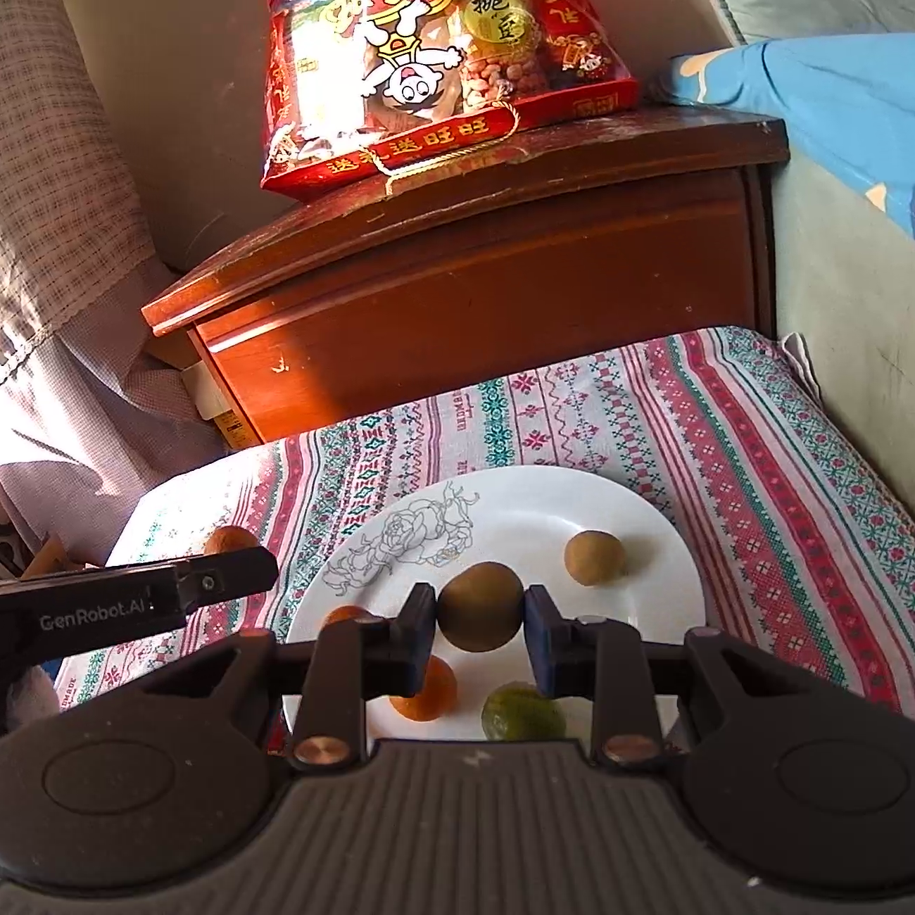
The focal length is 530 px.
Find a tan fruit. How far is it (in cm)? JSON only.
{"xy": [594, 558], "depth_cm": 22.3}
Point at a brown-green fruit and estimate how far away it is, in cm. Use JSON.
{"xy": [481, 614], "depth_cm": 13.2}
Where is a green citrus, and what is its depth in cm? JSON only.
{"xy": [522, 711], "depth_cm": 17.5}
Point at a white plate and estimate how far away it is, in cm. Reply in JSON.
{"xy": [680, 564], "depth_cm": 22.0}
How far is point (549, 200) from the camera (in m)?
0.30
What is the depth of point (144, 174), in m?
0.62
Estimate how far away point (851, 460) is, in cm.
22.9
